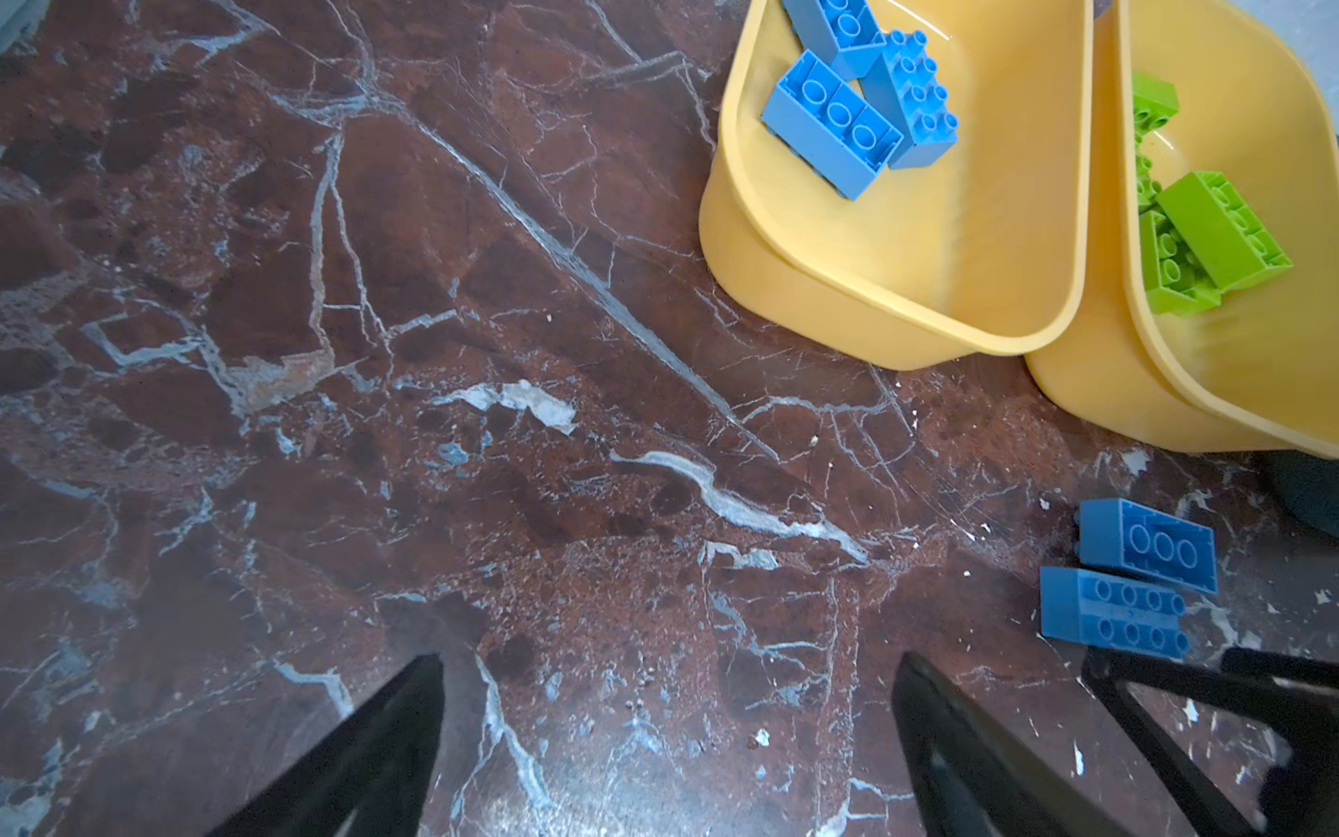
gripper opening for the blue studded plastic brick @ [1109, 612]:
0.032 meters
the lime green lego @ [1201, 204] / the blue studded plastic brick @ [1109, 612] distance:
0.222 meters
physical length of the blue studded plastic brick @ [1109, 612]:
0.069 meters
the blue lego @ [834, 129] span:
0.066 meters
camera depth of the lime green lego @ [1201, 204]:
0.264 meters
